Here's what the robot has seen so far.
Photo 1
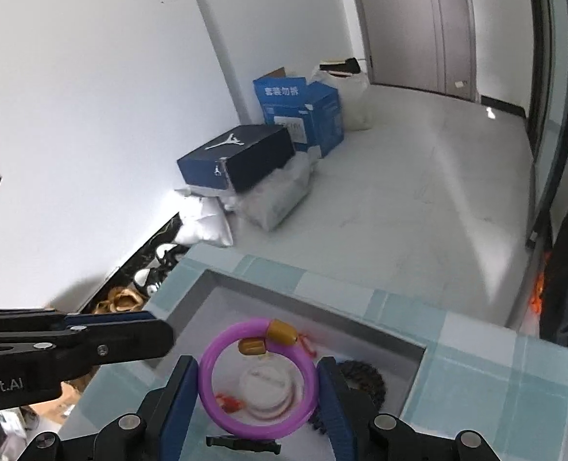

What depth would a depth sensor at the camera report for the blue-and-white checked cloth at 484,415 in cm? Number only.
15.8

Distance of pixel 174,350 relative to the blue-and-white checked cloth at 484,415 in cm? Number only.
26.0

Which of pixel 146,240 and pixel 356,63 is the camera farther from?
pixel 356,63

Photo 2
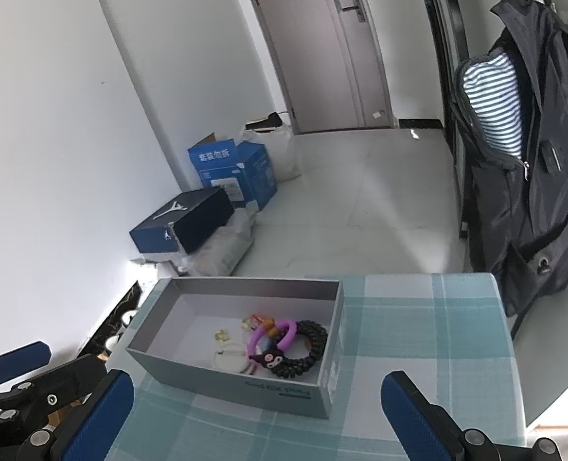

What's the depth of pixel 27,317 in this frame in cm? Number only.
65.8

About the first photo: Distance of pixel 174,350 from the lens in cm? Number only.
22.1

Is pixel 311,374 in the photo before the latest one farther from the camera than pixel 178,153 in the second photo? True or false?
false

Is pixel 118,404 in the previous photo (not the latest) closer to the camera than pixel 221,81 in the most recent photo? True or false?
true

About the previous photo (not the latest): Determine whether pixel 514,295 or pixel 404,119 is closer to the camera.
pixel 514,295

